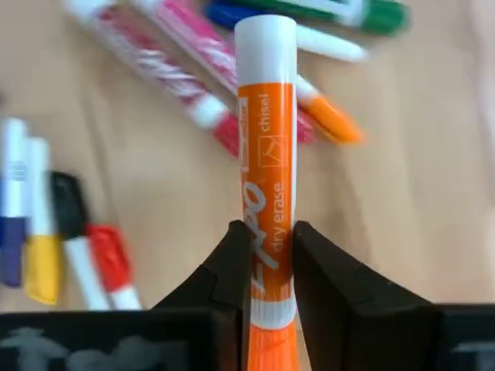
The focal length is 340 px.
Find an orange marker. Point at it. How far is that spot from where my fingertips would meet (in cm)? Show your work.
Where the fingertips would meet: at (276, 242), depth ≈ 10.9 cm
Orange marker: at (265, 155), depth ≈ 9.3 cm
Ahead = object depth - fingertip depth = 9.3 - 10.9 = -1.6 cm
Right of the fingertips ≈ -0.5 cm
Down from the fingertips ≈ -2.7 cm
Distance = sqrt(ahead^2 + right^2 + down^2) = sqrt((-1.6)^2 + (-0.5)^2 + (-2.7)^2) = 3.2 cm
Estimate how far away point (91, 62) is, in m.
0.179
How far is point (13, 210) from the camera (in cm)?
17.0
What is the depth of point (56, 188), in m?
0.174
